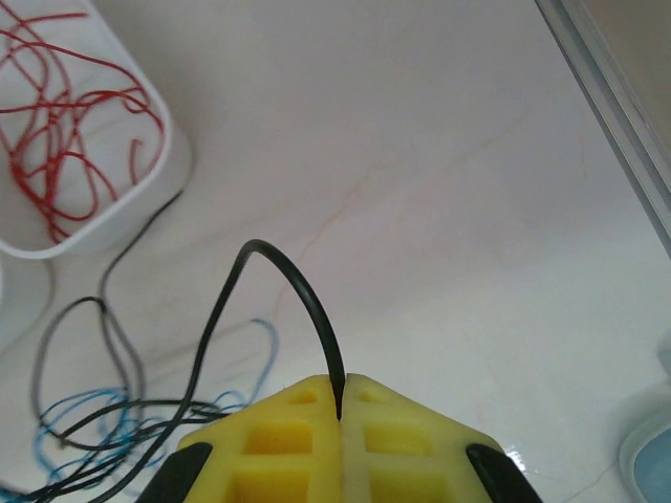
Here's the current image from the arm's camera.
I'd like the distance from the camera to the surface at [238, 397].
About 0.330 meters.

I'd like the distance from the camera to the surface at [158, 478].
About 0.056 meters.

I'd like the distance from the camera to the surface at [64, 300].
About 0.355 meters.

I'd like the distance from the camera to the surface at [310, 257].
About 0.337 meters.

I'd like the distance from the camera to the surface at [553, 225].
About 0.320 meters.

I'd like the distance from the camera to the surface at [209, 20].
About 0.372 meters.

